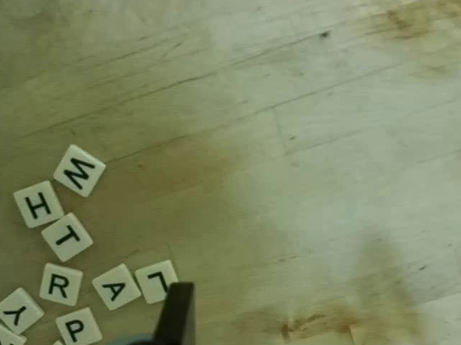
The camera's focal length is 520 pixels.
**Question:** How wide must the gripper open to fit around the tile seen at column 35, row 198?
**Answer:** 0.8 inches

